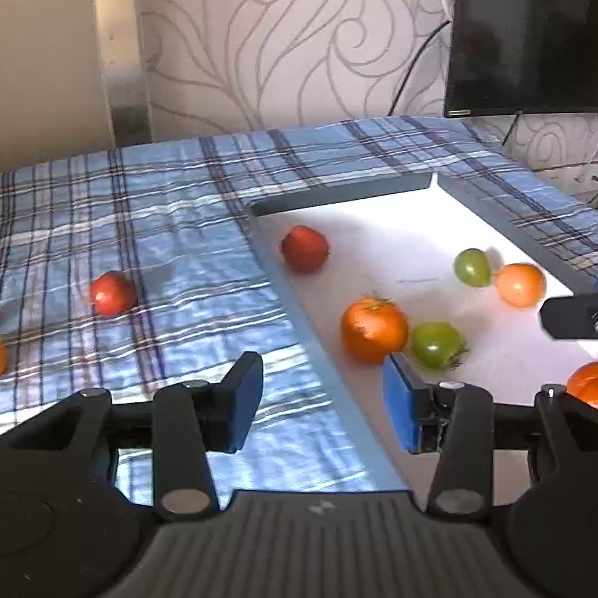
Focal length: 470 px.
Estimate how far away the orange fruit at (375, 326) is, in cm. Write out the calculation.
Physical size ≈ 3.7 cm
Opposite edges: (344, 346), (400, 311)
Apparent size = √((400 - 344)² + (346 - 311)²) = 66 px
Depth = focal length × physical size / apparent size = 470 × 3.7 / 66 = 26.3 cm
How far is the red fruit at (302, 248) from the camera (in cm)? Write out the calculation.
Physical size ≈ 3.4 cm
Opposite edges: (287, 233), (321, 266)
Apparent size = √((321 - 287)² + (266 - 233)²) = 47 px
Depth = focal length × physical size / apparent size = 470 × 3.4 / 47 = 34.0 cm
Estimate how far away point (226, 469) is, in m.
0.20
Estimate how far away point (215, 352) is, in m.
0.28
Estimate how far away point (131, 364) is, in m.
0.27
